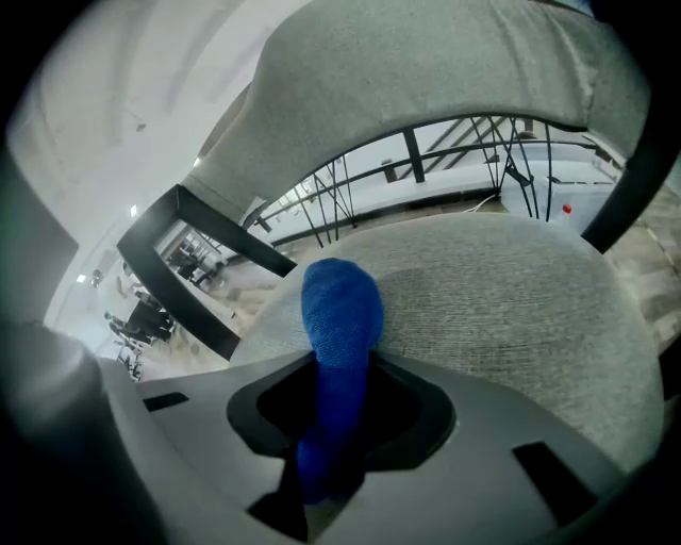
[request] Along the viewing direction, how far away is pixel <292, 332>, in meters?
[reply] 0.148
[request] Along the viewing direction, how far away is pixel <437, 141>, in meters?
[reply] 1.529
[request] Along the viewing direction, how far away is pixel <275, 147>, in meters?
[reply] 0.188
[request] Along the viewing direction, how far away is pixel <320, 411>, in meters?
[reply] 0.078
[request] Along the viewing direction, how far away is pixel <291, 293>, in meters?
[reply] 0.195
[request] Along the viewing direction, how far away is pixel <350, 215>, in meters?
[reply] 1.019
